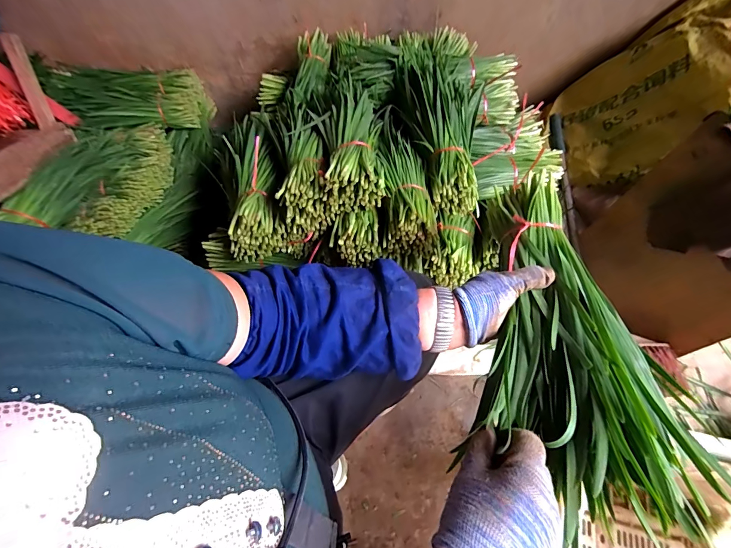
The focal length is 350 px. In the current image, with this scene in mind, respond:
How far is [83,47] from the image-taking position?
1106mm

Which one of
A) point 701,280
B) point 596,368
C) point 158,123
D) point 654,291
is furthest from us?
point 158,123

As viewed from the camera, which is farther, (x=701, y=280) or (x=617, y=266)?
(x=617, y=266)

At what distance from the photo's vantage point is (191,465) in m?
0.22

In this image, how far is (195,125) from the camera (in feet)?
3.58

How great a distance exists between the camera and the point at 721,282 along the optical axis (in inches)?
26.89

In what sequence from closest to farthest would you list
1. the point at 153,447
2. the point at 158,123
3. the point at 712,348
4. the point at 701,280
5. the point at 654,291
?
the point at 153,447
the point at 701,280
the point at 654,291
the point at 712,348
the point at 158,123

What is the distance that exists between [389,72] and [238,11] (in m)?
0.53

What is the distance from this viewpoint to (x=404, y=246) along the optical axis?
616mm

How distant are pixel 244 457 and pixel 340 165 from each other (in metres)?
0.47

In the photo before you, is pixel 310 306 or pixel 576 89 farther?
pixel 576 89

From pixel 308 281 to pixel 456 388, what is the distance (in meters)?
0.60

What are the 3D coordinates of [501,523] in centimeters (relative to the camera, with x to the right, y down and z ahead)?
(10.3, 18.8, 26.4)

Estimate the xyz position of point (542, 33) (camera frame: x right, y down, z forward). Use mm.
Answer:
(509, -691, 1005)

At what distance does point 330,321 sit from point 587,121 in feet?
3.50

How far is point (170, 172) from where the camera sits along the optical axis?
40.86 inches

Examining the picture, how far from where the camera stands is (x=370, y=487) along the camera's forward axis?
756 millimetres

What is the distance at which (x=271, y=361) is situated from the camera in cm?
36.2

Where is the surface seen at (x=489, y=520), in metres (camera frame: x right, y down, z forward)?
(0.095, 0.188, 0.267)

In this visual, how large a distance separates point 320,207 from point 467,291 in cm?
33.7

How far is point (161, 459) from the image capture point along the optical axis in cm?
20.5

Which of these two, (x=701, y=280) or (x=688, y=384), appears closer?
(x=701, y=280)

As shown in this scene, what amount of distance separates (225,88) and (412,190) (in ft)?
3.04
